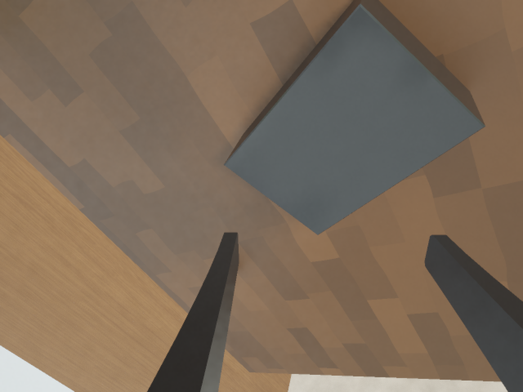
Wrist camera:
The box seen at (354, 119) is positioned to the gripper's right.
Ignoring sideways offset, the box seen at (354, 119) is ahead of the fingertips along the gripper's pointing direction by 0.079 metres.
